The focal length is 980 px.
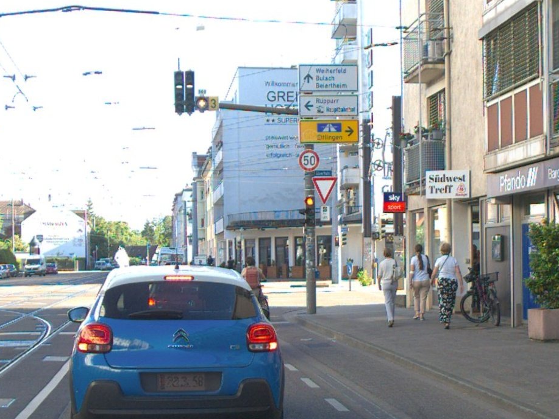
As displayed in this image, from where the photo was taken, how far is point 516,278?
19169mm

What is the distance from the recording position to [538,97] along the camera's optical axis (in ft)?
54.7

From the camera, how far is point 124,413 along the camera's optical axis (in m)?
7.23

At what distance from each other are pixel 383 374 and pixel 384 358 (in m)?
2.12

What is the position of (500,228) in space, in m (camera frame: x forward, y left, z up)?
(20.48, -4.64, -0.36)

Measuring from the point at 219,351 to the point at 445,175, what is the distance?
1557cm

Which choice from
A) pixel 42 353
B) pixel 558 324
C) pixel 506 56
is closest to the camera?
pixel 558 324

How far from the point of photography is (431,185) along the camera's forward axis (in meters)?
22.4

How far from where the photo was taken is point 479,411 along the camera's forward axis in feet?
32.7

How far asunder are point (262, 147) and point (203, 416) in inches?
2826

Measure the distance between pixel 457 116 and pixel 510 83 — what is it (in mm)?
4977

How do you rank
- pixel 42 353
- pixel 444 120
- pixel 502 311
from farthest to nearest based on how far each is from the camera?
pixel 444 120 → pixel 502 311 → pixel 42 353

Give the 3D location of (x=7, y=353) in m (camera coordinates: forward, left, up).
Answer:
(16.46, 4.53, -2.30)

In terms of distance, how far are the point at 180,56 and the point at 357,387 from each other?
659 inches

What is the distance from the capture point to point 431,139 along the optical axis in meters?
23.7

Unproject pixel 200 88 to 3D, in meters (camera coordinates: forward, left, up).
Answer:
(27.67, 2.20, 3.22)

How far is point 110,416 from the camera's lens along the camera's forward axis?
726 cm

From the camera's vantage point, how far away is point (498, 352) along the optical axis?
1424cm

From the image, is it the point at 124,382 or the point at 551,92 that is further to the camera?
the point at 551,92

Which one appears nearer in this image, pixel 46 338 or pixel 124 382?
pixel 124 382

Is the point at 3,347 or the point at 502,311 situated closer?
the point at 3,347

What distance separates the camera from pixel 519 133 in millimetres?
17708

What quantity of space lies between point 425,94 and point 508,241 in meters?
6.74
